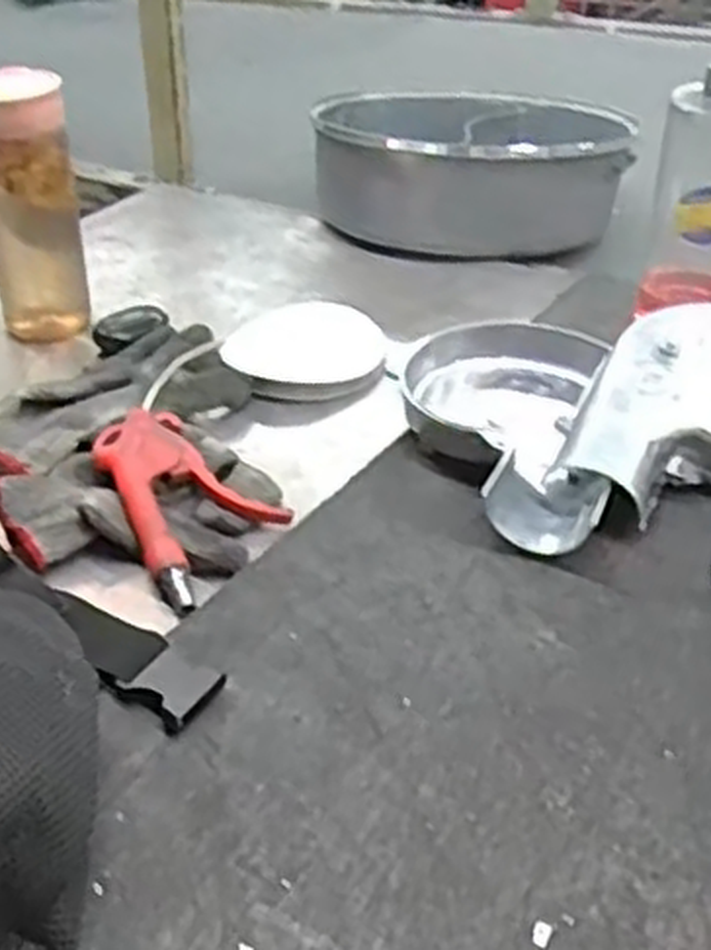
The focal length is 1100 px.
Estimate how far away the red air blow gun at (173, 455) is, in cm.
65.2
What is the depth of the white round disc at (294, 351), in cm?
79.6
